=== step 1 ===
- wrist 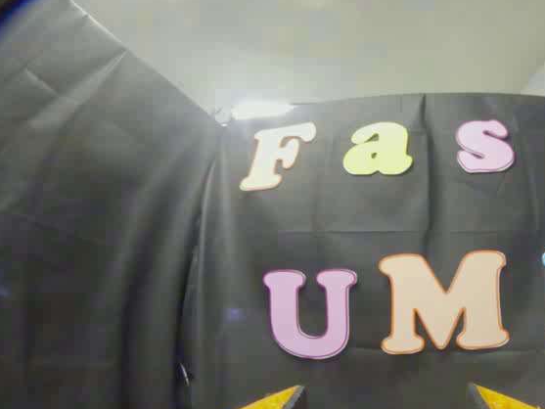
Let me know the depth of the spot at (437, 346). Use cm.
69.3
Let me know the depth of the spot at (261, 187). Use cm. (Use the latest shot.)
128.2
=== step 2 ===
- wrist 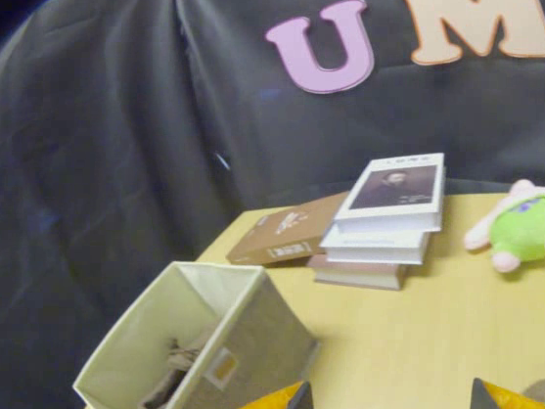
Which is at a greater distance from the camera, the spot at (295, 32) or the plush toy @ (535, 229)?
spot at (295, 32)
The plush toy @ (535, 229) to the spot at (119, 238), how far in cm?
94.0
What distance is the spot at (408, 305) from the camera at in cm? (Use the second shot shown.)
40.6
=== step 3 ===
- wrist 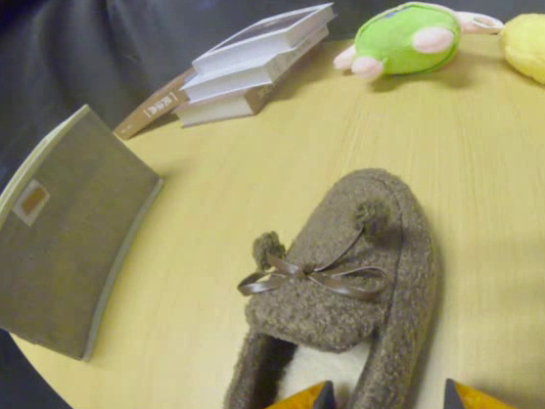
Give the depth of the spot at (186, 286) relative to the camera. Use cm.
29.6
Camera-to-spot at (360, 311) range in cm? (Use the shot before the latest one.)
43.9
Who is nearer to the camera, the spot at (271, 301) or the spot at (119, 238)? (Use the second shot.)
spot at (271, 301)
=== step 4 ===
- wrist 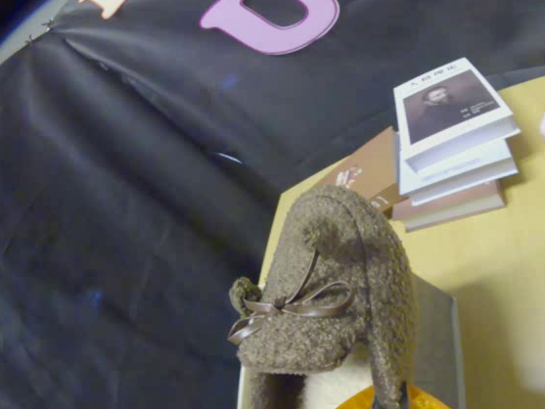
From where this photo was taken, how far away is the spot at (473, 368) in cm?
26.3
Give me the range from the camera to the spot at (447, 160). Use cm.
39.3
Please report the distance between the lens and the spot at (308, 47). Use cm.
73.8
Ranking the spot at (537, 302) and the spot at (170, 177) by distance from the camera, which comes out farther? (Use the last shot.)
spot at (170, 177)
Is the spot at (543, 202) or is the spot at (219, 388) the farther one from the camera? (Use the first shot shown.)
spot at (219, 388)
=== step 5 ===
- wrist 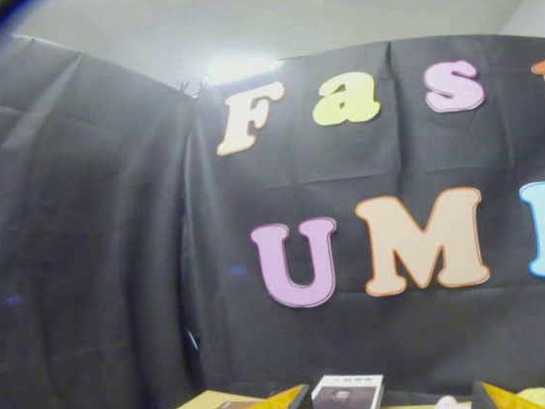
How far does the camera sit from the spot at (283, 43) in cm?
141.9
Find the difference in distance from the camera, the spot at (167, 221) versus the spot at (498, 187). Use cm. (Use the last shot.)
48.8
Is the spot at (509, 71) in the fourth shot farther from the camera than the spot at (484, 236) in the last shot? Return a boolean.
false
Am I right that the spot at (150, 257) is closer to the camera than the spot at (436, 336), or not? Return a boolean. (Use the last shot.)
false
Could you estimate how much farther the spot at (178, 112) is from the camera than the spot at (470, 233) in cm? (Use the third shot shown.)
31.4
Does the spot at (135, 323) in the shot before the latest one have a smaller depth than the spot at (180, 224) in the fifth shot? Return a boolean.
true
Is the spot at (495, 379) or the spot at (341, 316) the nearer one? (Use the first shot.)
spot at (495, 379)
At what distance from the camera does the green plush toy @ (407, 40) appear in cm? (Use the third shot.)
30.7
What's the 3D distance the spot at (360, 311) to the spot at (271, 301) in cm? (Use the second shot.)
16.6
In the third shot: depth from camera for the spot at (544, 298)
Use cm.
14.3
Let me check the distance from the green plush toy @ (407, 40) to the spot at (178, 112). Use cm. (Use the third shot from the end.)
36.8
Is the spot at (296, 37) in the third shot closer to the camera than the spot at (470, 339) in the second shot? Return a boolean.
false
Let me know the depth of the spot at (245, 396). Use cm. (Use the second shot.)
28.7
